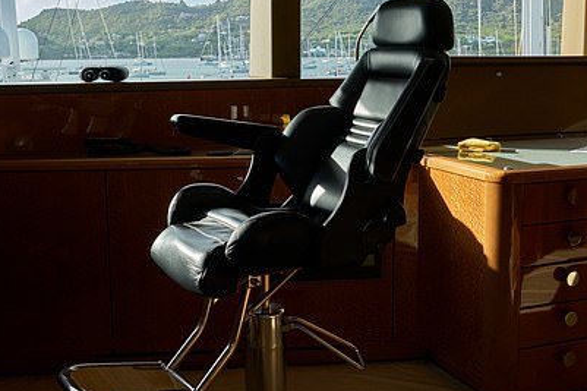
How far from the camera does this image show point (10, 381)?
301 cm

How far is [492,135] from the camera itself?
3.48 meters

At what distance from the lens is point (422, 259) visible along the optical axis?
3.10 meters

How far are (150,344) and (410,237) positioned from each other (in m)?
1.07

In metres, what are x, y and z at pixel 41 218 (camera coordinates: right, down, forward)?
(-0.90, 0.08, 2.90)

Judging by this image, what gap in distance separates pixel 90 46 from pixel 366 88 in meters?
1.63

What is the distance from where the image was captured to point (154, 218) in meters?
2.93

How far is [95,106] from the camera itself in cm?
323

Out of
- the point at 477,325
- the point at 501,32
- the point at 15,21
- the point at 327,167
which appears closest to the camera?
the point at 327,167

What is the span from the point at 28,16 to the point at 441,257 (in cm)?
199

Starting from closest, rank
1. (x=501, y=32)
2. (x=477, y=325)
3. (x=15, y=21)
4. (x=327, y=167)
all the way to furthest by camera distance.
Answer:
(x=327, y=167) < (x=477, y=325) < (x=15, y=21) < (x=501, y=32)

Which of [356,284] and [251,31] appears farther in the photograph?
[251,31]

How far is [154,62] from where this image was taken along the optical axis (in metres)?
3.58

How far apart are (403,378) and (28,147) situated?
171 centimetres

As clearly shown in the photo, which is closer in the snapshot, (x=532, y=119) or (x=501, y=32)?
(x=532, y=119)

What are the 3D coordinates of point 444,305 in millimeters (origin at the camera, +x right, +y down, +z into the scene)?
(578, 421, 3019)

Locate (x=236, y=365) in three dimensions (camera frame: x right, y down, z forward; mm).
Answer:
(-219, 657, 3100)

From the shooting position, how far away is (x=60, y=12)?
342cm

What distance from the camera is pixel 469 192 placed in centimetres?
275

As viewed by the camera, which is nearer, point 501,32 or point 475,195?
point 475,195

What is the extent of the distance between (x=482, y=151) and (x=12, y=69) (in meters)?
1.96

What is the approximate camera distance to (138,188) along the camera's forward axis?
9.56 feet

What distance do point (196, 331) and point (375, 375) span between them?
112cm
